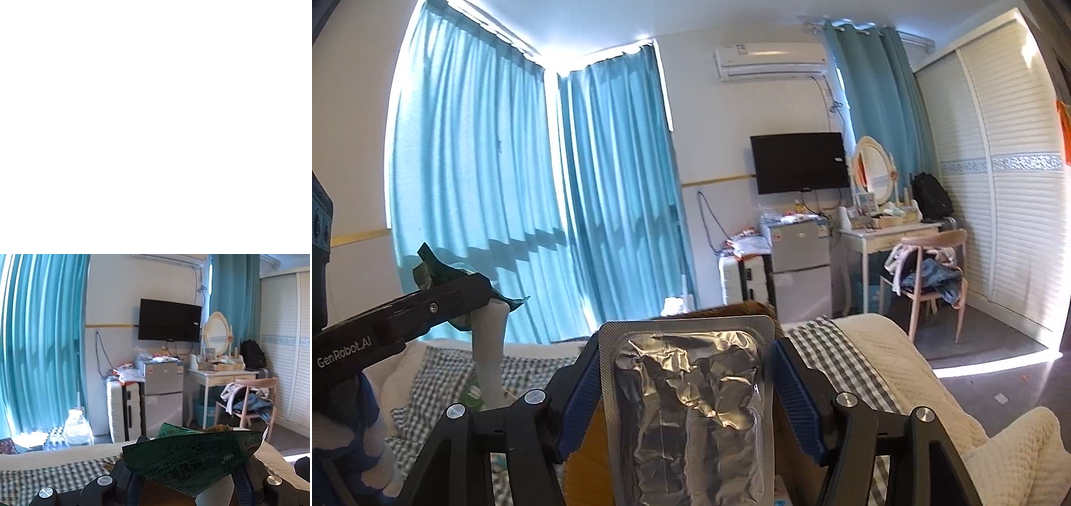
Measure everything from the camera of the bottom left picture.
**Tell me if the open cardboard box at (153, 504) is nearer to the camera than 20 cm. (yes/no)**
No.

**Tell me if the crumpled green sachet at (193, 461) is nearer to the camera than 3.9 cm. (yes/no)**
No.

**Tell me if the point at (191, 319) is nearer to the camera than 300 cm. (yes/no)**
Yes.

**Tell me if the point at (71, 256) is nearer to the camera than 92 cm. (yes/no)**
No.

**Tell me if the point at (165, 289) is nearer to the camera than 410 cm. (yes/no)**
Yes.

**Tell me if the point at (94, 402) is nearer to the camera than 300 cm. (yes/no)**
Yes.

